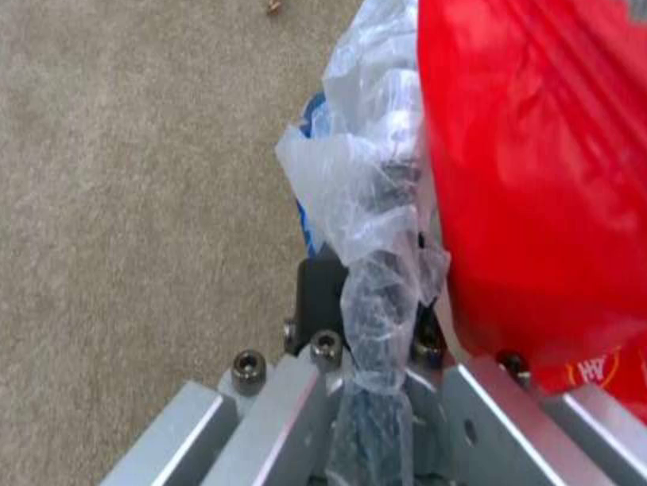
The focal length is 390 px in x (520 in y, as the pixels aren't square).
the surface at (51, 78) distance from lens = 47.6 centimetres
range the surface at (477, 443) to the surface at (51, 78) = 57.2 centimetres
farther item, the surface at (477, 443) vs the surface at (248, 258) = the surface at (248, 258)
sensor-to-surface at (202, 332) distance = 40.7 centimetres
